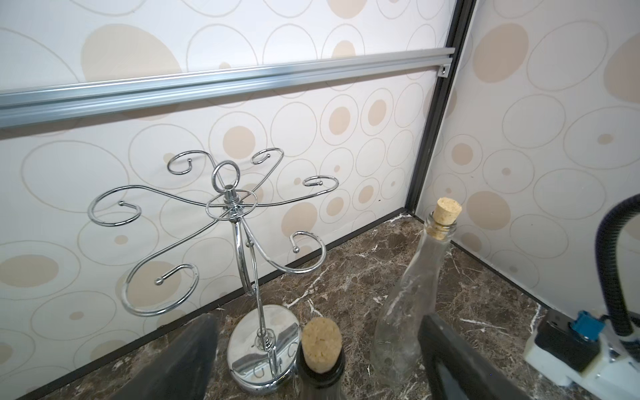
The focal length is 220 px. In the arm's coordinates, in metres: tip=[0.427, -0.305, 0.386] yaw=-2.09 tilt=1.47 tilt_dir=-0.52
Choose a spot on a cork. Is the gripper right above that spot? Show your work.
Cork: at (321, 341)
Where the gripper would land: (318, 370)
Offset right in the picture: about 0.002 m
Offset up in the picture: about 0.010 m
Picture right, in the arm's axes = (cos(yaw), sin(yaw)) = (cos(-2.09), sin(-2.09)) = (-0.496, -0.868)
Picture up, in the arm's axes = (-sin(yaw), cos(yaw)) = (0.868, -0.496)
Move = offset right * picture right + offset up * picture up = 0.002 * (-0.496, -0.868) + 0.010 * (0.868, -0.496) = (0.008, -0.007) m
Target = tip + move = (0.427, -0.305) + (0.008, -0.007) = (0.435, -0.312) m
Length of the move = sqrt(0.008^2 + (-0.007)^2) = 0.011 m
Lined up (within 0.02 m)? 0.011 < 0.02, so yes
